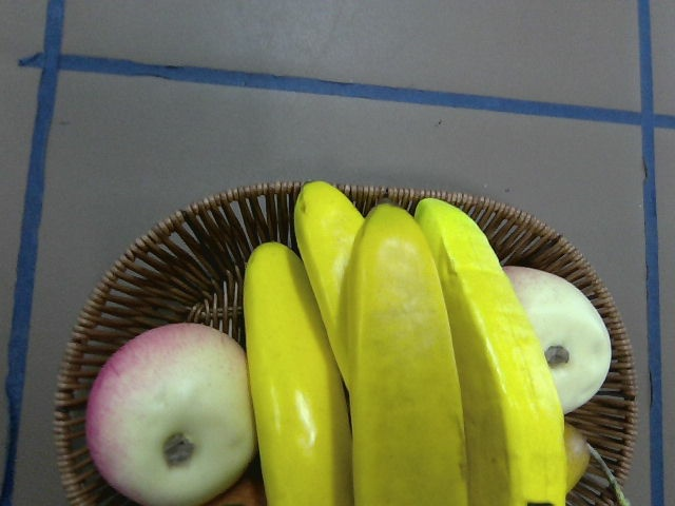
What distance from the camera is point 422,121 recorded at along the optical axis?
0.32 m

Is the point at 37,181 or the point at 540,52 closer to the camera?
the point at 37,181

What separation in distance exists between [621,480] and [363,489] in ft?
0.58

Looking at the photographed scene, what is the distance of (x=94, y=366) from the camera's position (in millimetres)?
245

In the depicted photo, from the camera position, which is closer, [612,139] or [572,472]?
[572,472]

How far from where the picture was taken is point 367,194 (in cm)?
26.5

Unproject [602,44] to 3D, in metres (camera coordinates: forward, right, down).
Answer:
(0.349, 0.190, -0.149)

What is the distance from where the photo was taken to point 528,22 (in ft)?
1.12

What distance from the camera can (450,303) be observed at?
20.9 centimetres

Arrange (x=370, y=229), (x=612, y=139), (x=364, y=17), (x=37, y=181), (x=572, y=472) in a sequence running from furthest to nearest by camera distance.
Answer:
(x=612, y=139) > (x=364, y=17) > (x=37, y=181) > (x=572, y=472) > (x=370, y=229)

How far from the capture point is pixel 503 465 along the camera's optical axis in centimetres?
17.8

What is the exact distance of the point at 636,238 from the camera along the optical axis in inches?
13.39

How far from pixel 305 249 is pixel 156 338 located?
0.08 meters

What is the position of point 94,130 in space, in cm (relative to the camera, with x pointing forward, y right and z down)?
(28.9, -14.5, -7.2)

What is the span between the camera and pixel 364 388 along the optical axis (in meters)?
0.19

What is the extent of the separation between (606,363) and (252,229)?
7.68 inches

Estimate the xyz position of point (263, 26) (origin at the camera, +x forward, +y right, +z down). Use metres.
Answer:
(0.311, -0.048, -0.143)

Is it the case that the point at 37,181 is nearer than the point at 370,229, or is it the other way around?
the point at 370,229

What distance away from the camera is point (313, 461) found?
19.7cm

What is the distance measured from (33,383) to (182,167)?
0.15 m

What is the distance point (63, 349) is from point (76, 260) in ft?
0.17

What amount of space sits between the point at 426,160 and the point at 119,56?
20.1 centimetres

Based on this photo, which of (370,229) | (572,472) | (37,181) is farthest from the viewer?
(37,181)
